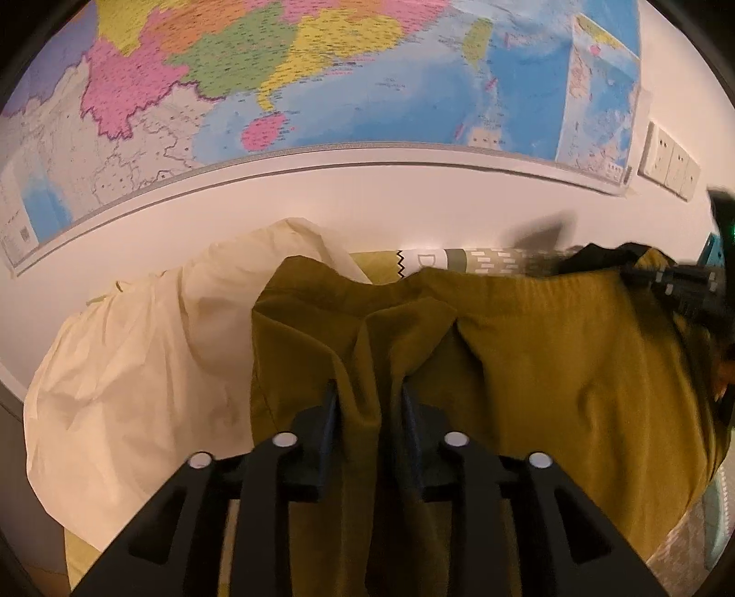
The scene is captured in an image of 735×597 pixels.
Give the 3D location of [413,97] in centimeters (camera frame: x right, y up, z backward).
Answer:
(3.6, 17.0, -17.4)

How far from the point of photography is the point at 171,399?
13.5 centimetres

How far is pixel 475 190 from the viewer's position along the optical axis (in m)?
0.244

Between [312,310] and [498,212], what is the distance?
22.6cm

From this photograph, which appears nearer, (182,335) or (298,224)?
(182,335)

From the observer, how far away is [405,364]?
0.135 m

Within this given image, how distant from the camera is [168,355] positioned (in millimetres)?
150

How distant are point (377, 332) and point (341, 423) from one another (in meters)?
0.057

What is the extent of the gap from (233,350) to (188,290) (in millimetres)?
67

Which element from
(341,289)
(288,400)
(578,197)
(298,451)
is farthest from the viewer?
(578,197)

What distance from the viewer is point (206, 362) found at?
0.506 ft

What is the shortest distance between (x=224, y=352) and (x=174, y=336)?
4.1 cm

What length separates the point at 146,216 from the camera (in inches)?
8.14

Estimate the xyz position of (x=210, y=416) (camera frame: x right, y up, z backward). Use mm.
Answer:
(-91, -60, -136)

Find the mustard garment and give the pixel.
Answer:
(551, 368)

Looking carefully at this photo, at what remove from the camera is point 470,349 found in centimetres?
16.0

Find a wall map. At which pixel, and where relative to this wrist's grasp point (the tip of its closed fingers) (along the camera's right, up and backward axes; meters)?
(322,83), offset (-0.034, 0.206, -0.028)

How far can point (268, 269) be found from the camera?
7.98 inches

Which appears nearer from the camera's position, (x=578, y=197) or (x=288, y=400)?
(x=288, y=400)
